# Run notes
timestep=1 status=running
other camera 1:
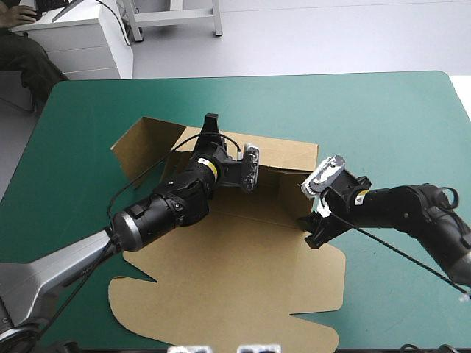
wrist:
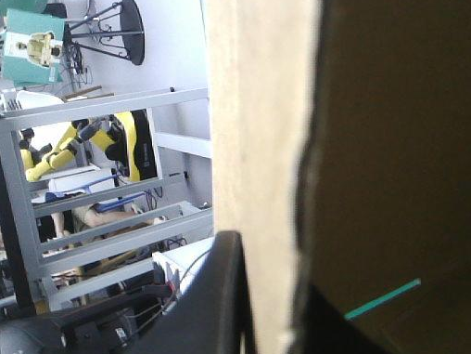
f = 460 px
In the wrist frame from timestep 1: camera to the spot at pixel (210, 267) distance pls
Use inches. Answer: Close to 3.8 inches.
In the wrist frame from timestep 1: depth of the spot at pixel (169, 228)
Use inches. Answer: That's 82.5 inches.
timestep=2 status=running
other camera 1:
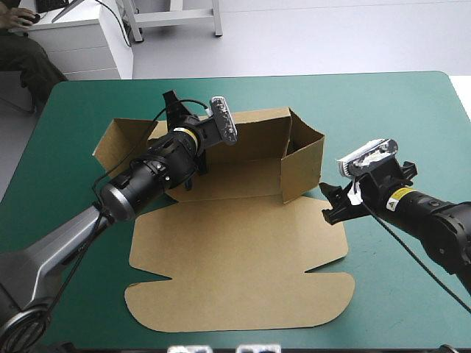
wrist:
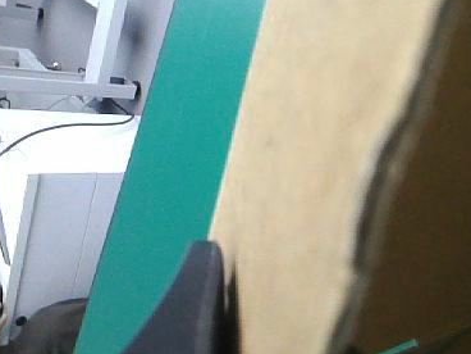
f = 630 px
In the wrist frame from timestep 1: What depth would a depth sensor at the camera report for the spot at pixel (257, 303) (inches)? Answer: Roughly 3.8 inches.
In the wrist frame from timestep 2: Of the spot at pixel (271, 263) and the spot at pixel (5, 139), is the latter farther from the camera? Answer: Yes
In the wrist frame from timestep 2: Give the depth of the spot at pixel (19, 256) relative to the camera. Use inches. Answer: About 51.0 inches from the camera.
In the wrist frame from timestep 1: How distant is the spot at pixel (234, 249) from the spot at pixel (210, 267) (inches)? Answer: Roughly 0.4 inches in a straight line.
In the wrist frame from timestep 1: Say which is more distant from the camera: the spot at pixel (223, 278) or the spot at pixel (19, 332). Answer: The spot at pixel (19, 332) sits farther back.
